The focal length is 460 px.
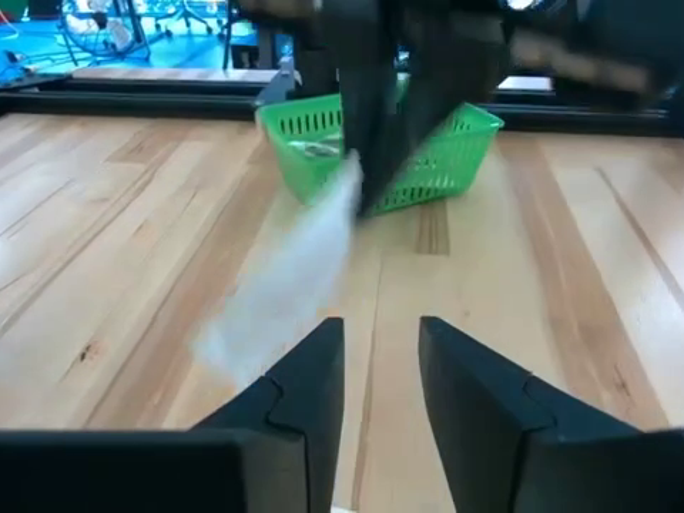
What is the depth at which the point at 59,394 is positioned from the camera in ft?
0.720

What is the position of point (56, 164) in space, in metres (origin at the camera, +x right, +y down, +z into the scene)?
(-0.265, -0.085, 0.425)

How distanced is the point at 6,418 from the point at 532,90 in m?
0.516

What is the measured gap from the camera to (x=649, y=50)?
146mm

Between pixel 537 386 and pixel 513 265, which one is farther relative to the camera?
pixel 513 265

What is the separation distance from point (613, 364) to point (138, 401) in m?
0.232

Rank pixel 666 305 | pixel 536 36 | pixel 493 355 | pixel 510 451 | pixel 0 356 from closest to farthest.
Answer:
pixel 510 451, pixel 493 355, pixel 536 36, pixel 0 356, pixel 666 305

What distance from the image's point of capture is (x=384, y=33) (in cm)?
17.0

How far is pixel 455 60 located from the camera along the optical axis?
168 millimetres

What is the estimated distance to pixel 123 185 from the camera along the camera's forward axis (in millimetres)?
389

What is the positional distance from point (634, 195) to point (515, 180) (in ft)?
0.299

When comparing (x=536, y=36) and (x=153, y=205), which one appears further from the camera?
(x=153, y=205)

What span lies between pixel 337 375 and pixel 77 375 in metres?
0.201

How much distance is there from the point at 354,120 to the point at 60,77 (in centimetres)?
56.3

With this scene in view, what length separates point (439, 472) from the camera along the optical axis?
18.6 centimetres

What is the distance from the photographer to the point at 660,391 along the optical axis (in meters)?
0.215

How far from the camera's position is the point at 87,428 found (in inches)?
8.07

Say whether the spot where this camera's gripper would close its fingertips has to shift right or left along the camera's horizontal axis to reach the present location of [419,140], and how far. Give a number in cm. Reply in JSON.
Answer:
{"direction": "right", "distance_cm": 2.1}

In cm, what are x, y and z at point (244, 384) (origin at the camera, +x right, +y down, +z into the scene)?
(-4.7, 6.2, 22.3)

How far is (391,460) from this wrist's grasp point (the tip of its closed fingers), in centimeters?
10.4

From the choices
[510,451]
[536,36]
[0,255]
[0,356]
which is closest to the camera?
[510,451]

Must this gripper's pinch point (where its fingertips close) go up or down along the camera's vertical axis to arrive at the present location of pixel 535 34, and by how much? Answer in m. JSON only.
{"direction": "up", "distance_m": 0.094}

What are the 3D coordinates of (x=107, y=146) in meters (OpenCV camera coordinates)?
(-0.233, -0.110, 0.457)

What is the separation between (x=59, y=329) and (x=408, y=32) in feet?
0.771

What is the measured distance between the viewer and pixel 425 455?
0.192 metres

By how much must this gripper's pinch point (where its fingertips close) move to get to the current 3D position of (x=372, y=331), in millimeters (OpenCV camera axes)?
(6, 20, 140)
